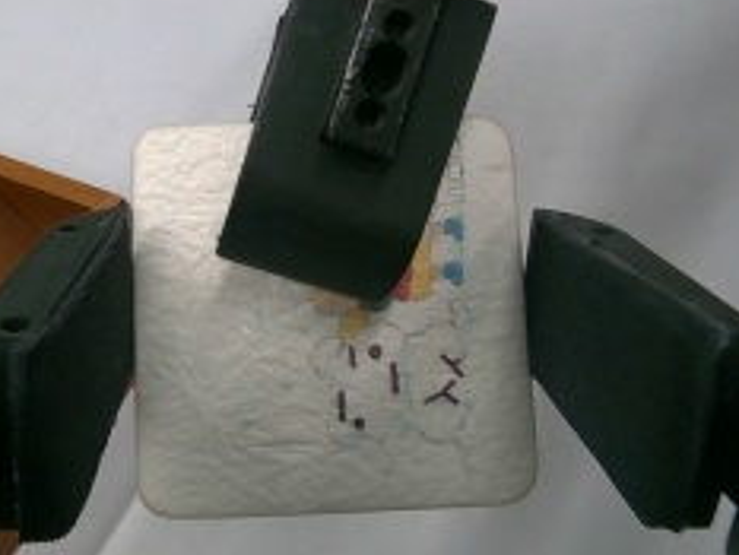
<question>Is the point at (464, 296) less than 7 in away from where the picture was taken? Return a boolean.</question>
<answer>True</answer>
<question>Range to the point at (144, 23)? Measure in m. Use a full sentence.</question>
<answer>The camera sees the point at (144, 23) at a depth of 0.320 m.</answer>
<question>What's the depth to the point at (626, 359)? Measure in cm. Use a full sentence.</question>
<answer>The estimated depth of the point at (626, 359) from the camera is 8.1 cm.</answer>
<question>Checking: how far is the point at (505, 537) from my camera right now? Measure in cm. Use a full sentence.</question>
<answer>The point at (505, 537) sits 16.4 cm from the camera.</answer>
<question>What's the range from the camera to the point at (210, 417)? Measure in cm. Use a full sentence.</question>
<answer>The distance between the lens and the point at (210, 417) is 9.0 cm.</answer>
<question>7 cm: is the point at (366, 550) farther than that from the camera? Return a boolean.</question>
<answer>True</answer>
